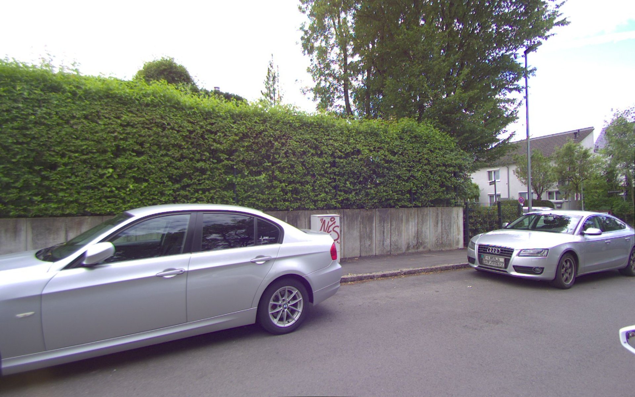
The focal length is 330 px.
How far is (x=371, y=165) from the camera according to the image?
8606mm

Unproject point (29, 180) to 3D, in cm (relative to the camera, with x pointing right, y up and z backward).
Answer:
(-525, 36, -588)

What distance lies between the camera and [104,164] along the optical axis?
5.78 meters

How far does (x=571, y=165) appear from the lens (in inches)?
767

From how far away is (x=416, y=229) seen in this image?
931 cm

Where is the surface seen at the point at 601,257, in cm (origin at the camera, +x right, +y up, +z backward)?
(575, -112, -664)

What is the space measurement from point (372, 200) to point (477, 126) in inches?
194

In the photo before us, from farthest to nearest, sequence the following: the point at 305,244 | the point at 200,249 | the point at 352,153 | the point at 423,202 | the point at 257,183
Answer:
the point at 423,202
the point at 352,153
the point at 257,183
the point at 200,249
the point at 305,244

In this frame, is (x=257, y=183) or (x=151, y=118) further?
(x=257, y=183)

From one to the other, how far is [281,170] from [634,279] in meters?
7.67

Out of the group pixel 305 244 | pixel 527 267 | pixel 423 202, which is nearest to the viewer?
pixel 305 244

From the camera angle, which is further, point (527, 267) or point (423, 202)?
point (423, 202)

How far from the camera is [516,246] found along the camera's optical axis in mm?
6048

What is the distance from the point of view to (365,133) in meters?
8.94

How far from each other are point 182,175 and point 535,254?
679 cm

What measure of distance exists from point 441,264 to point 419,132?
399 centimetres

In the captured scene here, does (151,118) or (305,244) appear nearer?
(305,244)

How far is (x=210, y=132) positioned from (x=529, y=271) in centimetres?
695

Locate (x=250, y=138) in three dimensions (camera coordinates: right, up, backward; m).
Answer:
(-1.51, 1.31, -7.12)

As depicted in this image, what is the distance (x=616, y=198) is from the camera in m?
26.5

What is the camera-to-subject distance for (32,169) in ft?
18.0

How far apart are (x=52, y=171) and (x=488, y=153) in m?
13.7

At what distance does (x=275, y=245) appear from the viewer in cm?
367
